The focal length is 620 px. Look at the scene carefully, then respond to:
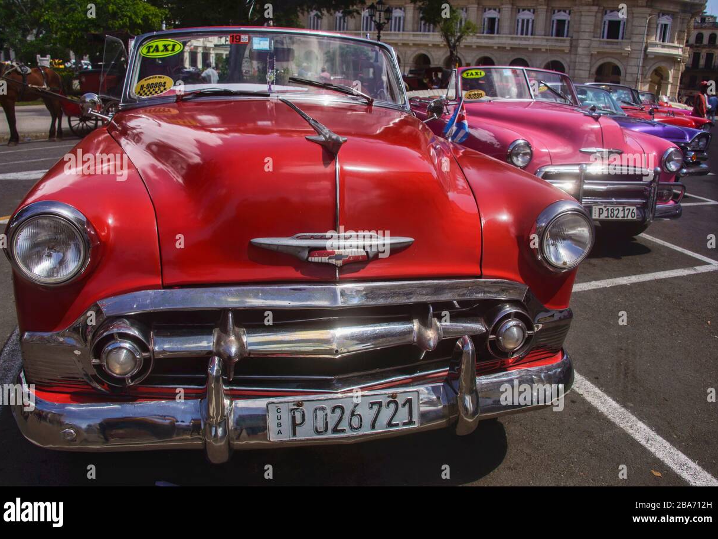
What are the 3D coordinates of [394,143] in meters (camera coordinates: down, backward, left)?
(-0.51, -2.50, -0.14)

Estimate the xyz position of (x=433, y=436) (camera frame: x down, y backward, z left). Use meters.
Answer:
(0.77, -2.86, -0.34)

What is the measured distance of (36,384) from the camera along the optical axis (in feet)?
6.97

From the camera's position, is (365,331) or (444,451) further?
(444,451)

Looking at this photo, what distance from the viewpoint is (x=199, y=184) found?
2.22 meters

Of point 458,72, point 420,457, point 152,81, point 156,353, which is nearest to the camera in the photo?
point 156,353

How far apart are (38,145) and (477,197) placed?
41.4 ft

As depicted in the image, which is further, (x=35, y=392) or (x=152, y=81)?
(x=152, y=81)

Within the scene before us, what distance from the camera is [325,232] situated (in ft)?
7.11

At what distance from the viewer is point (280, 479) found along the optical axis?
252cm

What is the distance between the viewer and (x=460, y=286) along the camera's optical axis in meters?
2.25

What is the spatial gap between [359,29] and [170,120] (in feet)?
174

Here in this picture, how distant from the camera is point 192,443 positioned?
2024mm

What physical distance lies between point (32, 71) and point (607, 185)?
12.3 meters

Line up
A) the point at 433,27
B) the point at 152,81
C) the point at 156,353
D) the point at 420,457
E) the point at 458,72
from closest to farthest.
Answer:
the point at 156,353 → the point at 420,457 → the point at 152,81 → the point at 458,72 → the point at 433,27

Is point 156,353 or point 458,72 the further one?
point 458,72

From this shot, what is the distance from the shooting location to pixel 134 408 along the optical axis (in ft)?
6.67

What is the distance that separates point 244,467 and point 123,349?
0.88 metres

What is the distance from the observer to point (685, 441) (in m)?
2.91

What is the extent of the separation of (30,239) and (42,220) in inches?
2.8

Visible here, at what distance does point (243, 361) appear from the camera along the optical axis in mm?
2189

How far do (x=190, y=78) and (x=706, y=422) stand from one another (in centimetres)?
327

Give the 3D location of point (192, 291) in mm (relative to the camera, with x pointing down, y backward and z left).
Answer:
(72, -2061, 556)
